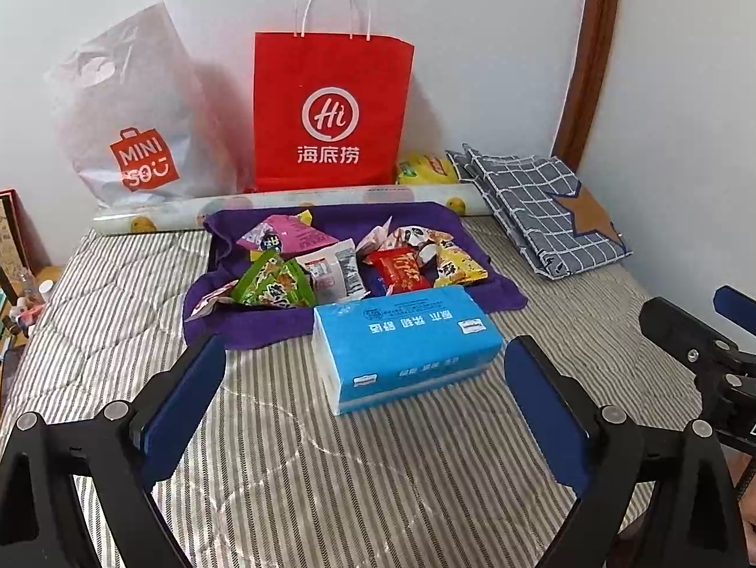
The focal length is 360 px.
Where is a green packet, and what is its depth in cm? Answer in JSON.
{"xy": [285, 288], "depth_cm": 32.8}
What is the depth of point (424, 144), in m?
0.702
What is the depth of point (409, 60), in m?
0.476
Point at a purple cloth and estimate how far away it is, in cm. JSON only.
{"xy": [246, 325], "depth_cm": 31.8}
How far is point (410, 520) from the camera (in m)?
0.205
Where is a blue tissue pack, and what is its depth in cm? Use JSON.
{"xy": [385, 349], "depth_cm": 27.9}
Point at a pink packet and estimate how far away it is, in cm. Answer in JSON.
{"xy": [282, 233], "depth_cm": 40.9}
